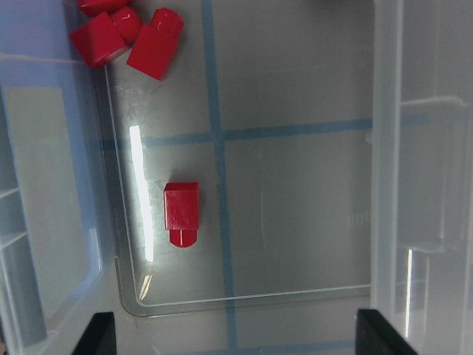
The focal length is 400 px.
Prompt: In the real world, how long is the red block at (181, 212) (inches)?
Response: Around 2.5 inches, longest side.

Prompt: Jaw opening for the red block at (181, 212) (inches)?
Response: Looks like 1.3 inches.

